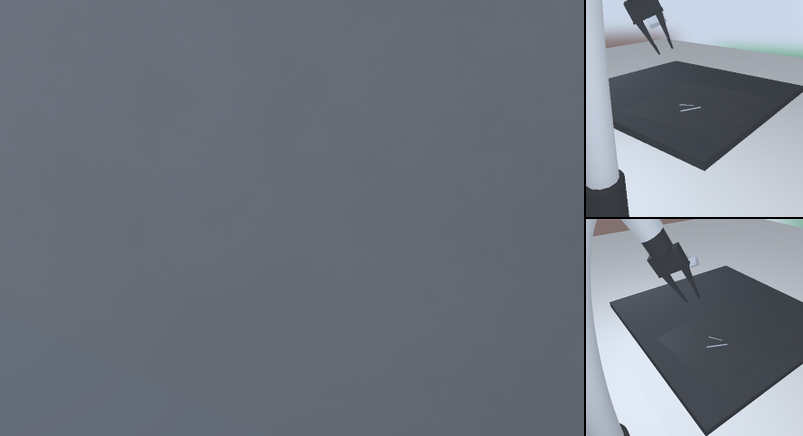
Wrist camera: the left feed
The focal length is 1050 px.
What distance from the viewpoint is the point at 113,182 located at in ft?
0.98

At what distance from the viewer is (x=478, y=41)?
31.6 centimetres

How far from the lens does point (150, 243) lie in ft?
1.01

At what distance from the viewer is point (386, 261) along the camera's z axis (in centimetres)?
33.1

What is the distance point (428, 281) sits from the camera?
0.34 metres

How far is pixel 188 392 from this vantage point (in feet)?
1.07

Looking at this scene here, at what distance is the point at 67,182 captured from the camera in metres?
0.29

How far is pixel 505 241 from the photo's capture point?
0.34 m

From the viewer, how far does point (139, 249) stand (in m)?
0.31
